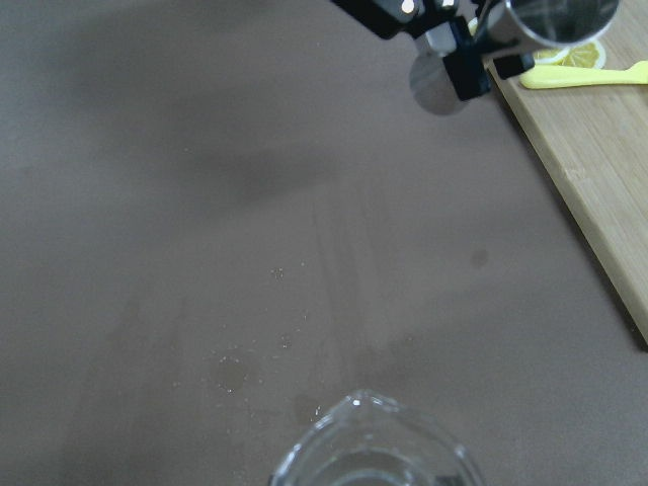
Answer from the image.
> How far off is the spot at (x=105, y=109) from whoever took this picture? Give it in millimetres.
~421 millimetres
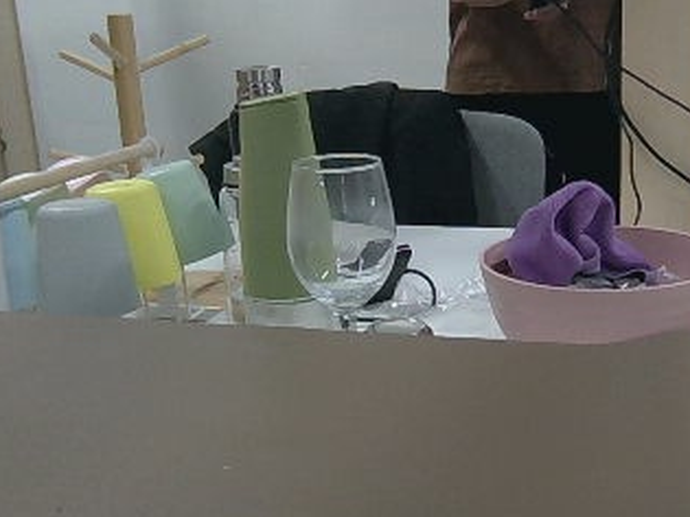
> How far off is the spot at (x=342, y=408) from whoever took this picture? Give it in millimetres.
~522 millimetres
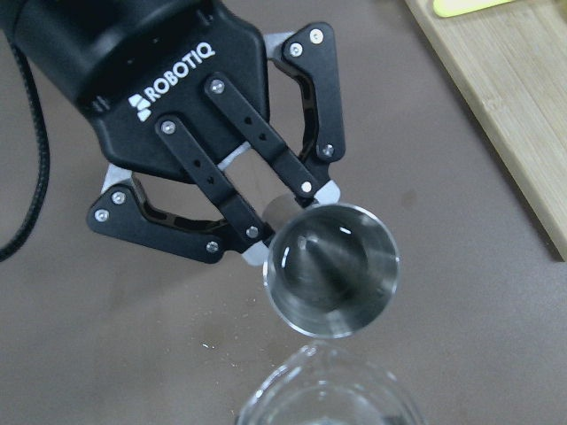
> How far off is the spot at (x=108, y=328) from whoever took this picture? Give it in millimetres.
~348 millimetres
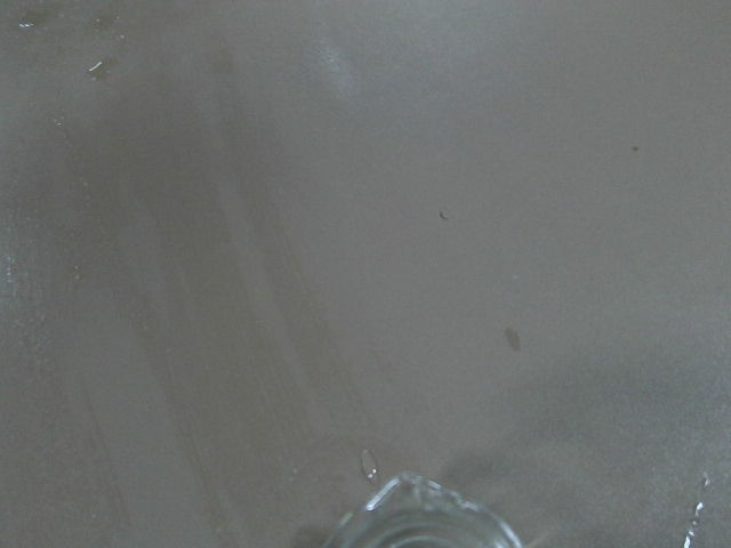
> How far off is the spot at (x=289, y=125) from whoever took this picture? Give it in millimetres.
~273 millimetres
